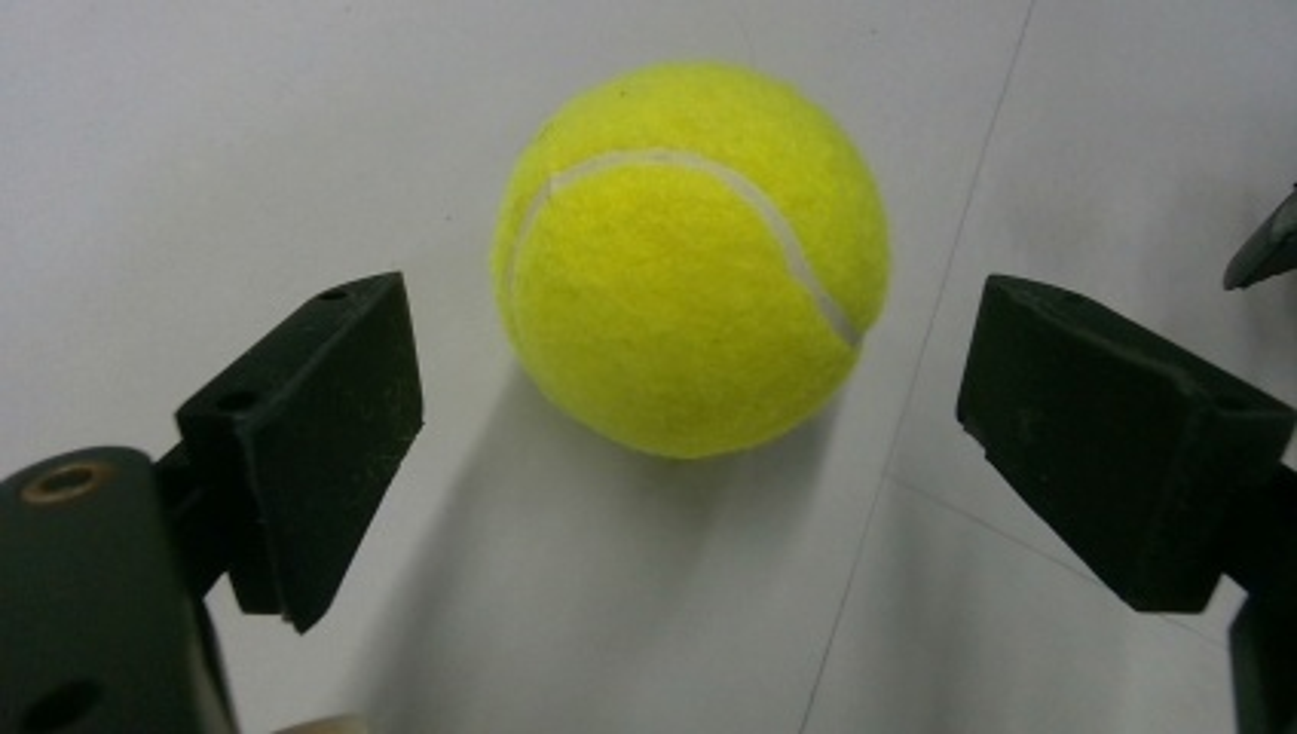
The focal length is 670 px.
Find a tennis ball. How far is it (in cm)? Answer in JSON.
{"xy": [689, 249], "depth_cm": 8.8}
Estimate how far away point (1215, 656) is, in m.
0.137
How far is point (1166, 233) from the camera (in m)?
0.187
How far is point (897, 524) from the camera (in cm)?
13.8
